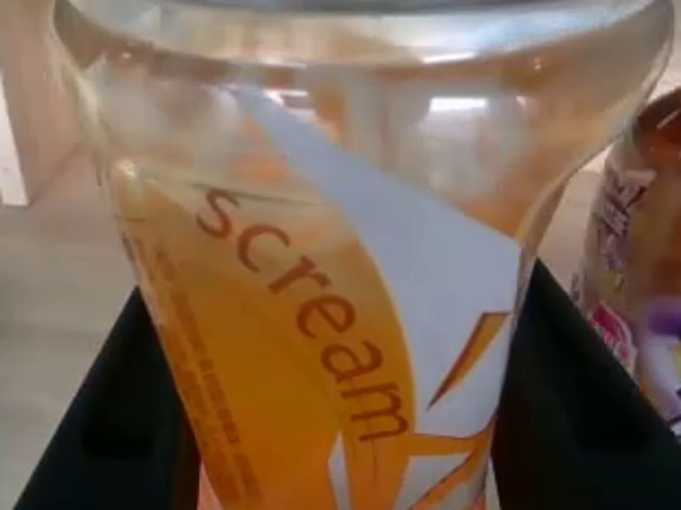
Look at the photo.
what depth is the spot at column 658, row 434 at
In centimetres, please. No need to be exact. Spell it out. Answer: Eight centimetres
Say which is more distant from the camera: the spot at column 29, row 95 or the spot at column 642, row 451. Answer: The spot at column 29, row 95
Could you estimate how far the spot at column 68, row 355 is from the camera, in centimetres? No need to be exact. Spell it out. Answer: Thirty-five centimetres
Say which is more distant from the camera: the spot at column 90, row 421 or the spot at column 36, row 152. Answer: The spot at column 36, row 152
